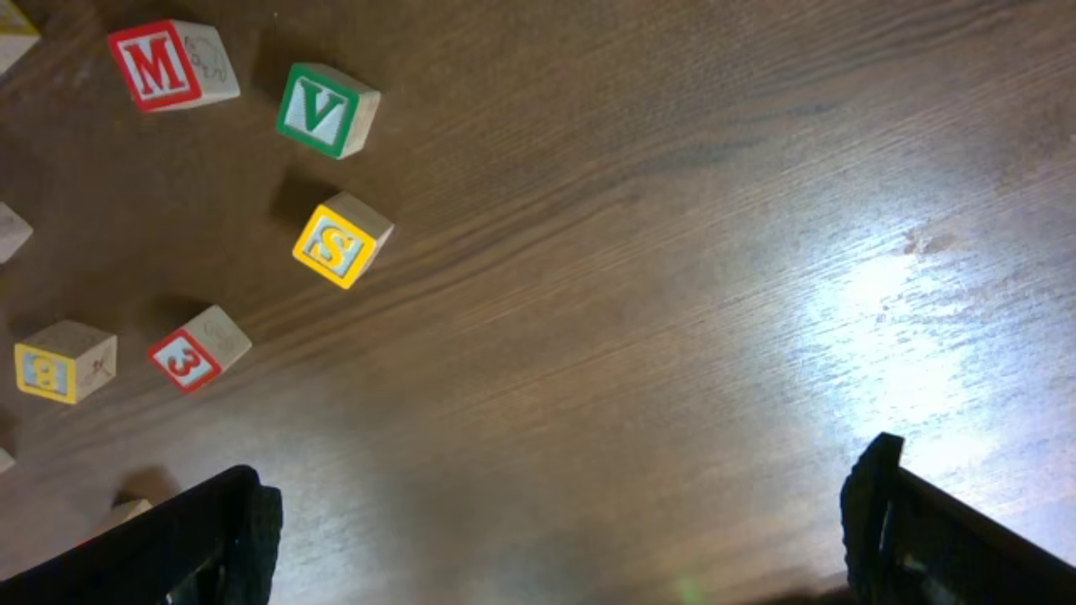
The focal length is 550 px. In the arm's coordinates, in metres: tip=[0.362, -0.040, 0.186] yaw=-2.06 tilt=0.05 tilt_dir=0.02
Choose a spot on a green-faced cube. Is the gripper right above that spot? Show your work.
Green-faced cube: pixel (330, 103)
Going straight down, the gripper lands at: (544, 225)
Offset right in the image ≈ -0.090 m
Offset up in the image ≈ 0.060 m
Image right, in the arm's axes = (cos(yaw), sin(yaw)) = (cos(-2.06), sin(-2.06)) = (-0.470, -0.883)
Image up, in the arm's axes = (-sin(yaw), cos(yaw)) = (0.883, -0.470)
Move = offset right × image right + offset up × image up = -0.090 × (-0.470, -0.883) + 0.060 × (0.883, -0.470) = (0.095, 0.051) m
Target = tip + move = (0.362, -0.040) + (0.095, 0.051) = (0.457, 0.011) m
Distance to move = √(0.095² + 0.051²) = 0.108 m
Lined up (within 0.02 m)? 0.108 ≥ 0.02, so no
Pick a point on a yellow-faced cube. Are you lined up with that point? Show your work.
Yellow-faced cube: pixel (345, 234)
Going straight down, the gripper lands at: (544, 225)
Offset right in the image ≈ -0.091 m
Offset up in the image ≈ 0.003 m
Image right, in the arm's axes = (cos(yaw), sin(yaw)) = (cos(-2.06), sin(-2.06)) = (-0.470, -0.883)
Image up, in the arm's axes = (-sin(yaw), cos(yaw)) = (0.883, -0.470)
Move = offset right × image right + offset up × image up = -0.091 × (-0.470, -0.883) + 0.003 × (0.883, -0.470) = (0.045, 0.079) m
Target = tip + move = (0.362, -0.040) + (0.045, 0.079) = (0.407, 0.039) m
Distance to move = √(0.045² + 0.079²) = 0.091 m
Lined up (within 0.02 m)? 0.091 ≥ 0.02, so no
